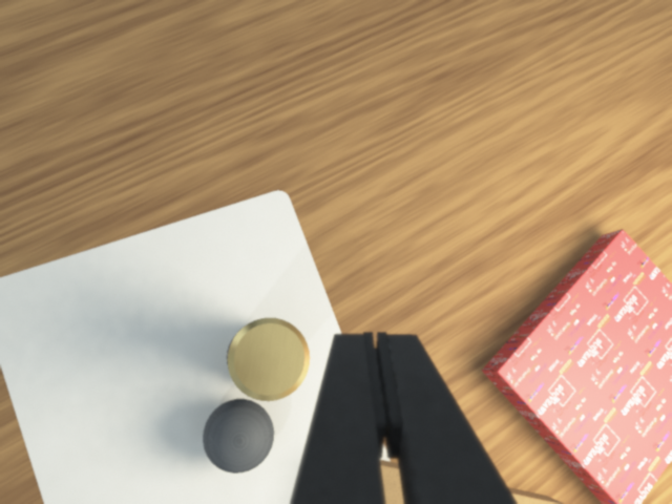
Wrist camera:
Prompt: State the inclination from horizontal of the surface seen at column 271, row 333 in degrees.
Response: 0°

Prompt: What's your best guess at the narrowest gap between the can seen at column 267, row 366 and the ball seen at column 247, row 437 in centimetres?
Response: 0.9 cm

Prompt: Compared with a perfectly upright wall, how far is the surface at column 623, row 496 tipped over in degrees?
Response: 90°

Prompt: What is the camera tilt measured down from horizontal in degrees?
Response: 74°

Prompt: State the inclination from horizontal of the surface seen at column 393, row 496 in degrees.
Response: 0°

